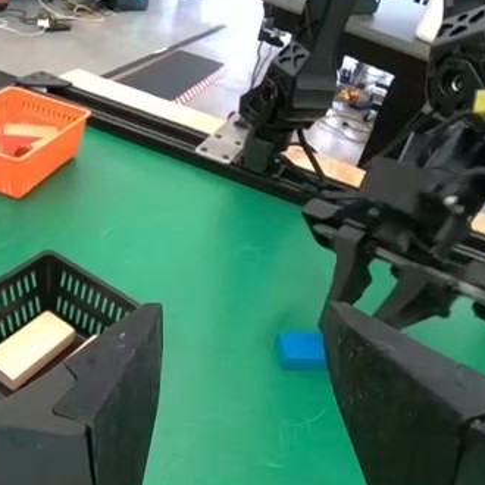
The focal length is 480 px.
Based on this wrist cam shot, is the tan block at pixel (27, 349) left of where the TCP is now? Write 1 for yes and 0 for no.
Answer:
1
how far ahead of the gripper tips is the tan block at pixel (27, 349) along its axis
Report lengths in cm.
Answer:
19.5 cm.
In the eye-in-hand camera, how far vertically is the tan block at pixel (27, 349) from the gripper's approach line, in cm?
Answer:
12.6 cm down.
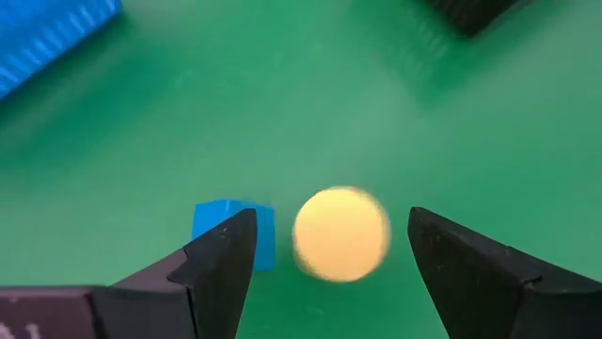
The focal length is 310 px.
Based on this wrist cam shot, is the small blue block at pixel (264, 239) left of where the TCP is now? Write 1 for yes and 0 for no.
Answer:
1
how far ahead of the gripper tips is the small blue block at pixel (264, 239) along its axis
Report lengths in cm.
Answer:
2.4 cm.
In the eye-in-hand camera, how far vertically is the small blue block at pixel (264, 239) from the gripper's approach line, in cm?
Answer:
2.2 cm down.
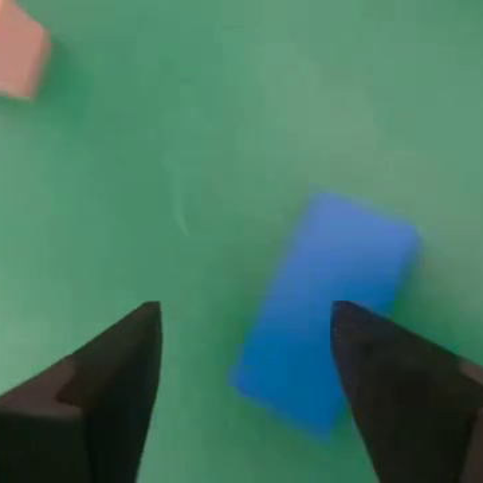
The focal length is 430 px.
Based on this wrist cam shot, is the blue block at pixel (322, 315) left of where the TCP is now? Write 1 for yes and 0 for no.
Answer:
0
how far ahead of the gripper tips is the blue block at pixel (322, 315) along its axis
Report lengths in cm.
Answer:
0.6 cm.
